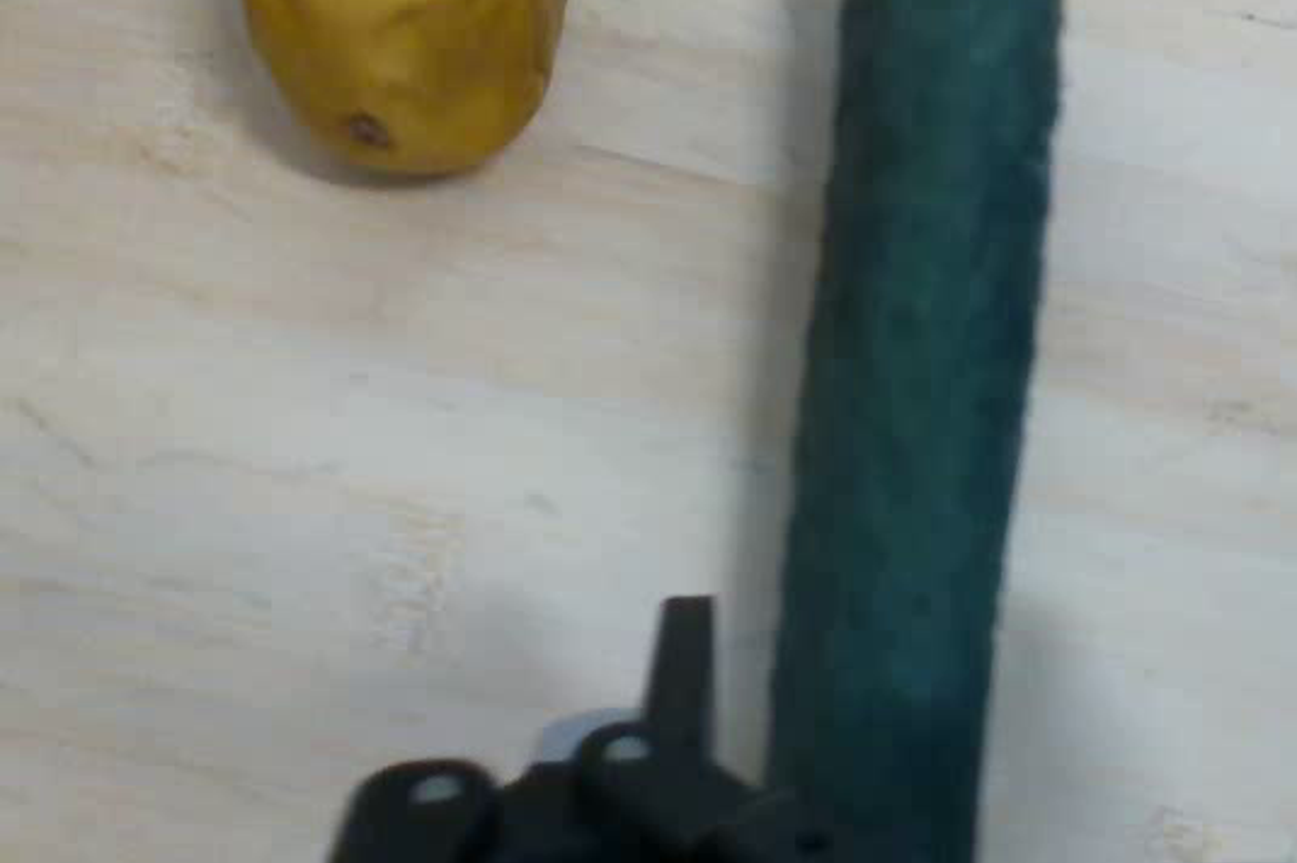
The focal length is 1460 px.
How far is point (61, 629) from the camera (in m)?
0.232
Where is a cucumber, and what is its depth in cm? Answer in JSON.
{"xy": [934, 379], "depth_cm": 22.8}
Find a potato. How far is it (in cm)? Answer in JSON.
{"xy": [406, 13], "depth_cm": 21.7}
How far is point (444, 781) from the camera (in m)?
0.134
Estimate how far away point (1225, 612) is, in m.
0.265
